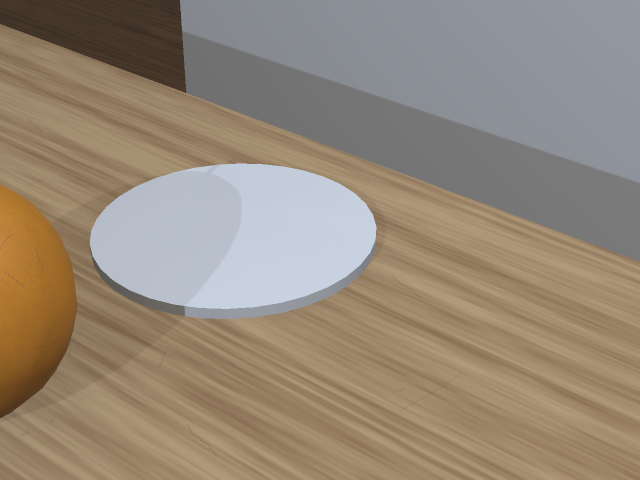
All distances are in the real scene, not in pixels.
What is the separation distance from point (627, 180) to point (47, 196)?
18.26 inches

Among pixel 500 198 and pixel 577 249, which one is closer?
pixel 577 249

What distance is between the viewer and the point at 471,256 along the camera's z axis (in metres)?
0.430

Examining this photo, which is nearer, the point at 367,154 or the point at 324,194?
the point at 324,194

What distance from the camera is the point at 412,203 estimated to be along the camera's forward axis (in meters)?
0.463

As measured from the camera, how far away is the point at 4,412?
13.26 inches

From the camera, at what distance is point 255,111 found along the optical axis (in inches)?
40.60

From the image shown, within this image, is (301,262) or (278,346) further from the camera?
(301,262)

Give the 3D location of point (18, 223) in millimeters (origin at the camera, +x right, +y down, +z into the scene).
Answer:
(-81, -4, 331)

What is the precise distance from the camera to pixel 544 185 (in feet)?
2.832

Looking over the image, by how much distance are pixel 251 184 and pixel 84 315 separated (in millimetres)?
96

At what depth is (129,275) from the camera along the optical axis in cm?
41.4

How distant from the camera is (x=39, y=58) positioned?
58.8 cm

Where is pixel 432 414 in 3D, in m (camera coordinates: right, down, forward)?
(0.033, 0.050, 0.356)

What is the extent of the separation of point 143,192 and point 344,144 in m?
0.524

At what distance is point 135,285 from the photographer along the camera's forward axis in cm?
40.9

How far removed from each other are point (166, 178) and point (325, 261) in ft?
0.283
